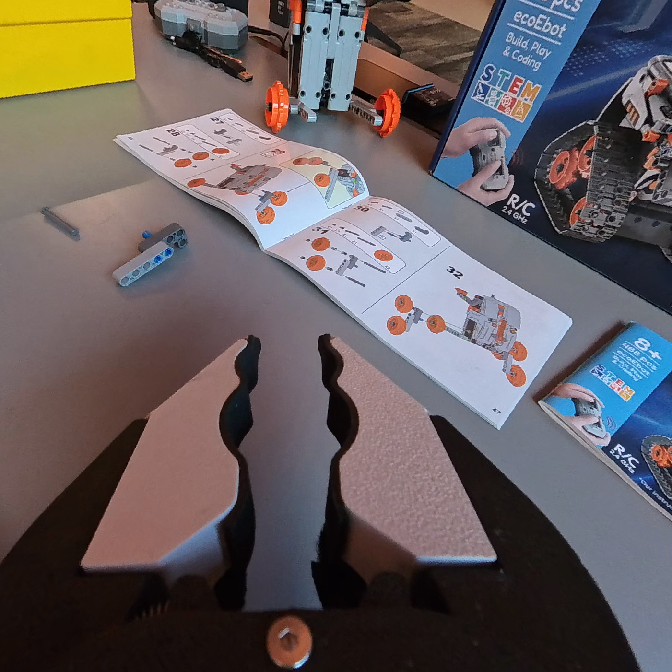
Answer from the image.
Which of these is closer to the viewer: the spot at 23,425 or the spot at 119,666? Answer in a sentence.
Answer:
Between the spot at 23,425 and the spot at 119,666, the one that comes first in depth is the spot at 119,666.
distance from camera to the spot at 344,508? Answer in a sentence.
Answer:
Seen from the camera, the spot at 344,508 lies at a depth of 2.7 inches.
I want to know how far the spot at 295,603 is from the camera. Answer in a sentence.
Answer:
The estimated depth of the spot at 295,603 from the camera is 5.5 inches.
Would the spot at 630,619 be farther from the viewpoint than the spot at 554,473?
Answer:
no
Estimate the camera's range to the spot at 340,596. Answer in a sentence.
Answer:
The camera's distance to the spot at 340,596 comes out to 5.7 inches.
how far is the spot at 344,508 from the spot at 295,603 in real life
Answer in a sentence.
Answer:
Taking depth into account, the spot at 295,603 and the spot at 344,508 are 4.0 inches apart.
